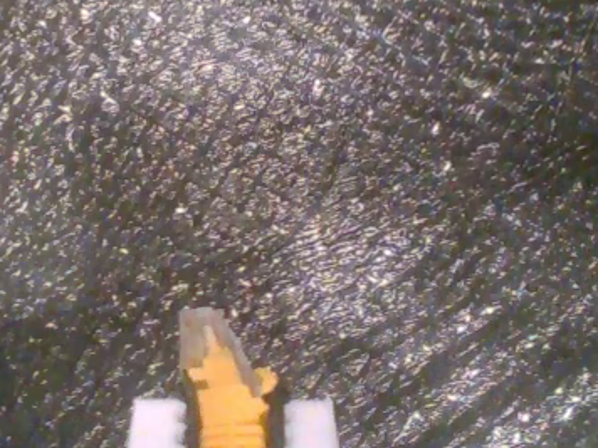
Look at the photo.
What's the depth of the spot at 83,29 in this frame? Reply in plain English. The spot at 83,29 is at a depth of 12in.
How far would I have to move to get from the spot at 429,287 to the spot at 178,121 in a straight line? Reply in plain English. The vector from the spot at 429,287 to the spot at 178,121 has a length of 3in.
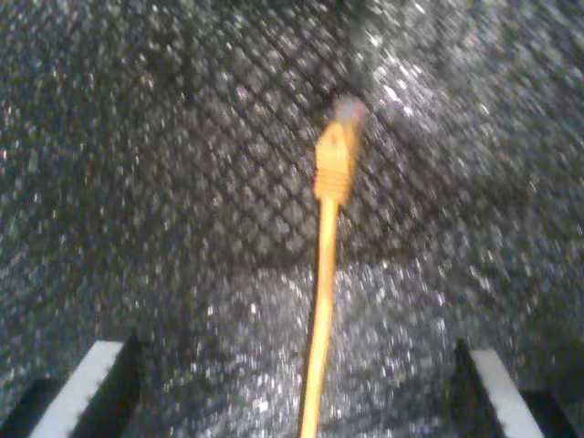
What's the depth of the spot at 274,237 in this frame? Reply in plain English. The spot at 274,237 is at a depth of 9in.
How far would I have to move to get from the spot at 187,116 to the plug at 335,160 in a straight line? Reply in plain English. The vector from the spot at 187,116 to the plug at 335,160 has a length of 2in.
